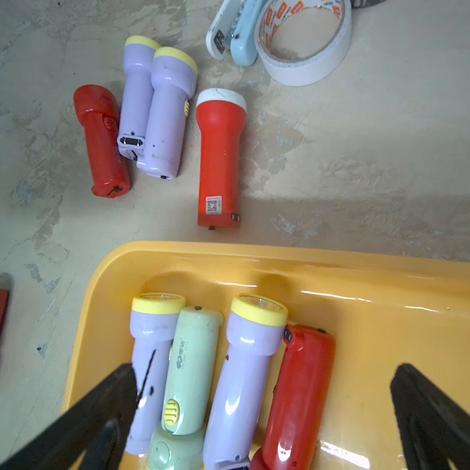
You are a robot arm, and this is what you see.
Is the red flashlight seen at (221, 105) further left than the gripper is?
Answer:
yes
How far is the red flashlight seen at (221, 105) from me, looking through this camera (m)? Leave out the unit.
Answer:
0.236
How far is the red flashlight seen at (221, 105) from the tool's pointing line, up or down, in the wrist camera image (m)? Leave out the unit. Count up as positive.
Answer:
+0.078
